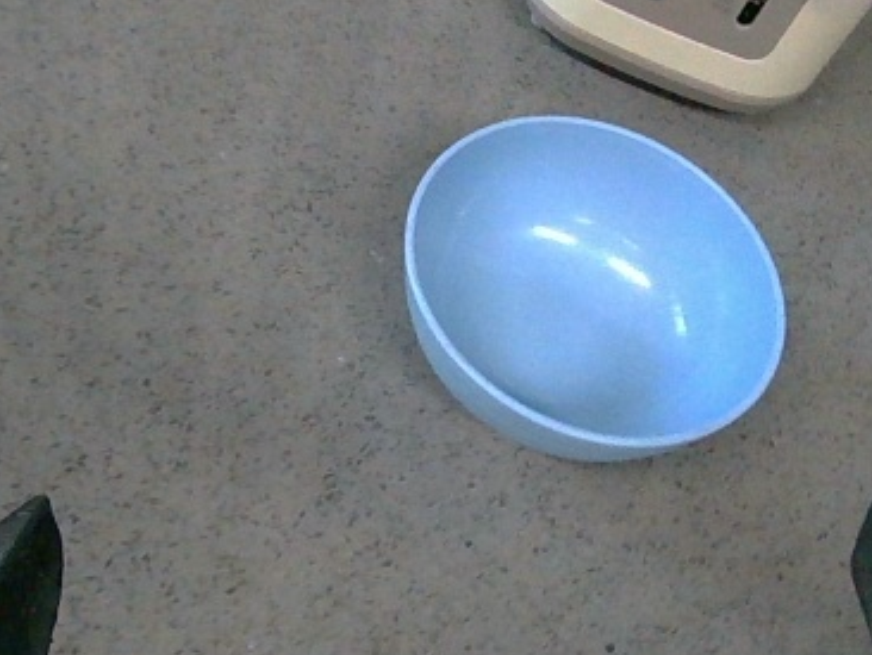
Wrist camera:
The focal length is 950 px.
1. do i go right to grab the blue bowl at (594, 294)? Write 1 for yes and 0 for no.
1
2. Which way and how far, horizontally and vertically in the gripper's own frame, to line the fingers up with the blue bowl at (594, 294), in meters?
Right by 0.084 m / down by 0.104 m.
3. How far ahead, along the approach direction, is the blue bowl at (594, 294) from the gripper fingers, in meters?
0.254 m.
